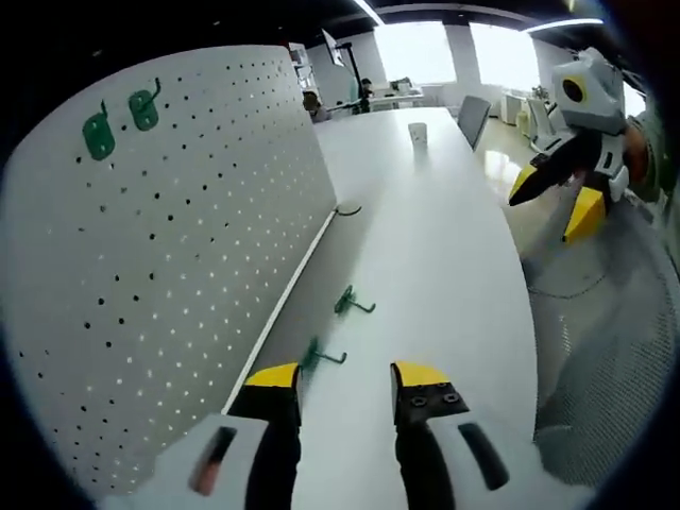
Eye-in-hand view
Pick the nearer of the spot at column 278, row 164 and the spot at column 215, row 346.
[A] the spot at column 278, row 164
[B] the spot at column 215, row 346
[B]
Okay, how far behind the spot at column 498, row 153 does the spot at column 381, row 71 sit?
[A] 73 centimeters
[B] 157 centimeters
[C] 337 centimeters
[B]
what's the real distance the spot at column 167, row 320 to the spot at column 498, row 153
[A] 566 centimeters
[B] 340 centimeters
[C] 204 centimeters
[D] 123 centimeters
[B]
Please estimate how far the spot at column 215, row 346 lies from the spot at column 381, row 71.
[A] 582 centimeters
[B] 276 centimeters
[A]
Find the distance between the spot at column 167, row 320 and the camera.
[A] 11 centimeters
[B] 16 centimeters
[B]
